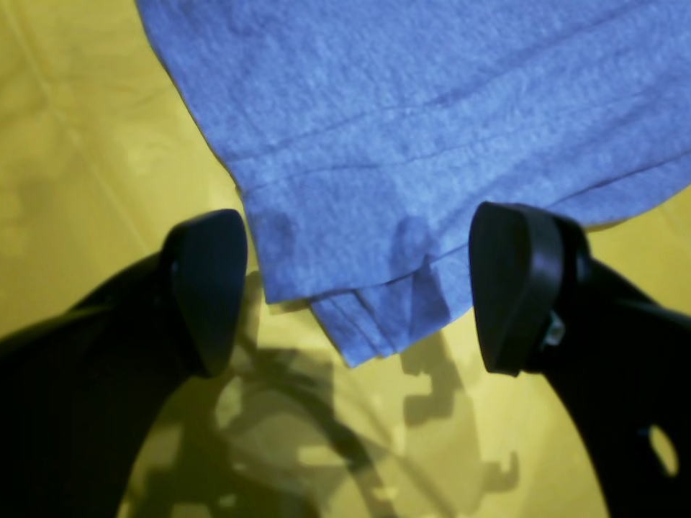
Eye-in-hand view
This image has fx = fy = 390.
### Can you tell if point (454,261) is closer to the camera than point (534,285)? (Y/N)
N

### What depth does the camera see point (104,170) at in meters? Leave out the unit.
0.186

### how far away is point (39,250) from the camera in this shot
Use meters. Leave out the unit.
0.181

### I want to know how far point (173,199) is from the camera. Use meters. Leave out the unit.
0.183

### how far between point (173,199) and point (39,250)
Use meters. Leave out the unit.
0.063

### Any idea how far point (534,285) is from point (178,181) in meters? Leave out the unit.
0.165

